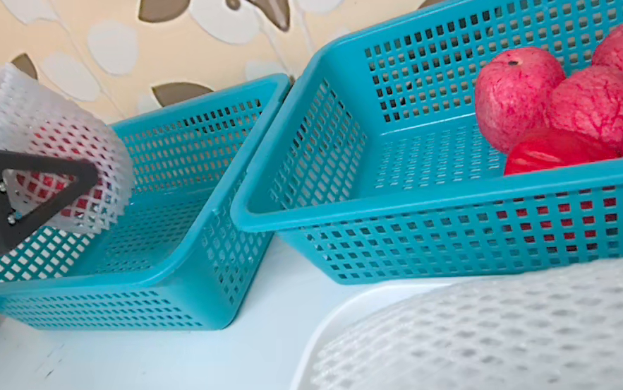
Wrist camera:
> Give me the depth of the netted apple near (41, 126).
The depth is 31.7 centimeters.
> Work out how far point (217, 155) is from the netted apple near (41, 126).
Roughly 26.5 centimeters.
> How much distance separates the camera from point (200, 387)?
About 37.1 centimeters.
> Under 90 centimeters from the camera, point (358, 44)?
Yes
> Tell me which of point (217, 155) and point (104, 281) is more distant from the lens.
Point (217, 155) is further.
